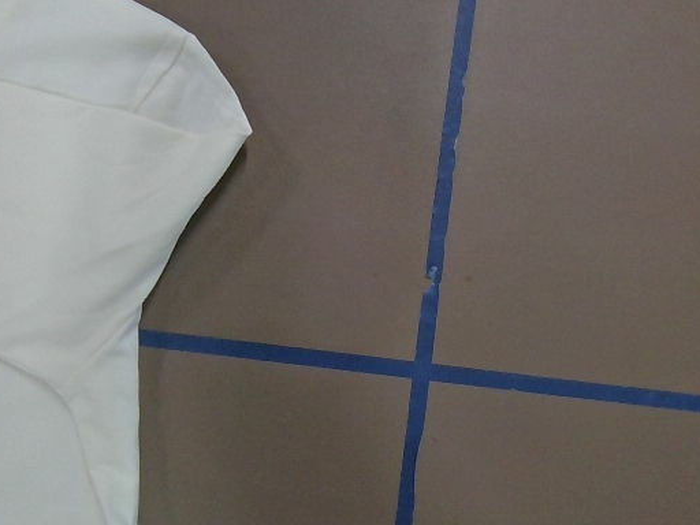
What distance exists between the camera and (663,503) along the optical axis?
370mm

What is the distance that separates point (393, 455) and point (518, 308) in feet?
0.37

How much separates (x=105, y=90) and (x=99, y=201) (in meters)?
0.07

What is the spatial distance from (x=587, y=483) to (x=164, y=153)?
0.32 m

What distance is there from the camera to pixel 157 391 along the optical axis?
371mm

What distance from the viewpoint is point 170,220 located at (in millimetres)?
374

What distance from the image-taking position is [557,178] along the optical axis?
374mm

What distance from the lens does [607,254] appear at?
1.224ft

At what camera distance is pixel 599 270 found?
1.224ft

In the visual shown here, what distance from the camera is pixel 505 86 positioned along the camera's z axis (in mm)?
376

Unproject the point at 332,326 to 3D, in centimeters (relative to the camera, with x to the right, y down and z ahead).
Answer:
(-1.0, 3.7, 37.2)

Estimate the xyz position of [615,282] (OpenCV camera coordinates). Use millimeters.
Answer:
(157, 12, 373)

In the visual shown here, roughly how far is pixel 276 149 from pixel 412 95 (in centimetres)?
8.7

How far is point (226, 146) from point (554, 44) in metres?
0.21

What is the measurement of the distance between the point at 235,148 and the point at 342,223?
0.08 metres

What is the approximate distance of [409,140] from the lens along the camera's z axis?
375 millimetres

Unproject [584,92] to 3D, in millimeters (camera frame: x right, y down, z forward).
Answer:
(141, -102, 376)

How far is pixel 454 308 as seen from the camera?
37.3 centimetres
